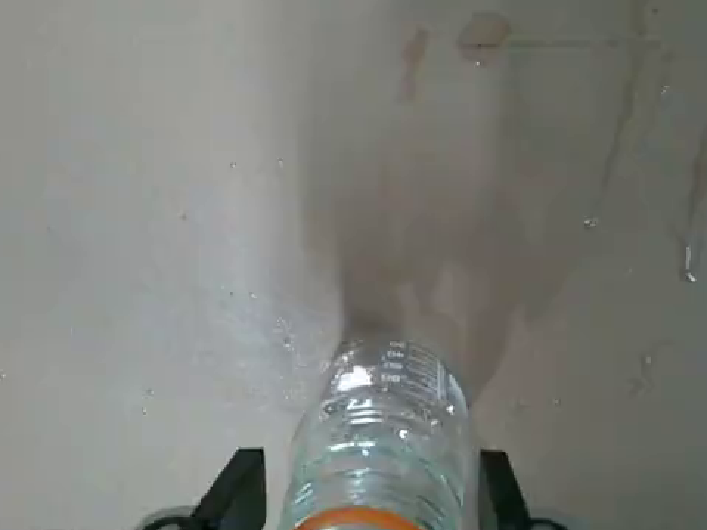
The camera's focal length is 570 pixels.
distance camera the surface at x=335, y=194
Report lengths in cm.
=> 20.4 cm
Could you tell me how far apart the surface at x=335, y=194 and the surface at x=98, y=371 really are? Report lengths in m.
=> 0.119 m
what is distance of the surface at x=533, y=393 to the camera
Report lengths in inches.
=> 8.3 in
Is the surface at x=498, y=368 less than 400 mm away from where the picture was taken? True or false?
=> true
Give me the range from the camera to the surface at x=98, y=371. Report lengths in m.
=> 0.233 m
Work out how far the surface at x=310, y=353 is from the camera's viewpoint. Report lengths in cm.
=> 21.9 cm
